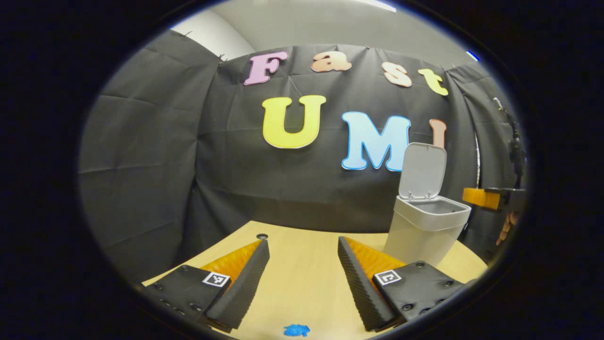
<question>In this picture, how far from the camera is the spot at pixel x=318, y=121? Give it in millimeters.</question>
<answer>756 millimeters</answer>
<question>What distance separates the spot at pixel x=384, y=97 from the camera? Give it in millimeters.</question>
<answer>686 millimeters</answer>
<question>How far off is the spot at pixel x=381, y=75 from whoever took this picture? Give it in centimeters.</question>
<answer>67.6 centimeters</answer>
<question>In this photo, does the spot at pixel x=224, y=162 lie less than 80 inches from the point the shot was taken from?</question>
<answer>Yes</answer>
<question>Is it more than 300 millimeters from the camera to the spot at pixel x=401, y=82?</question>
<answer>Yes</answer>
